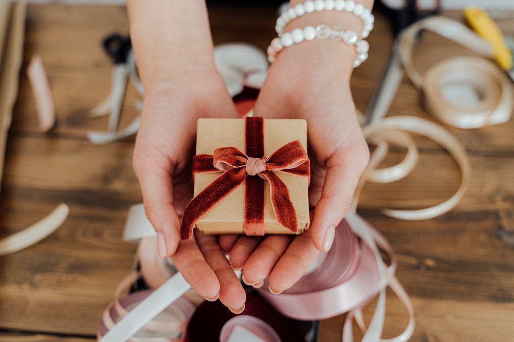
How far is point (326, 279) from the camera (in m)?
0.419
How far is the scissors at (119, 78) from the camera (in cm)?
52.0
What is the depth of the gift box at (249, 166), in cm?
36.9
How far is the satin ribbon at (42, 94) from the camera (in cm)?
51.9
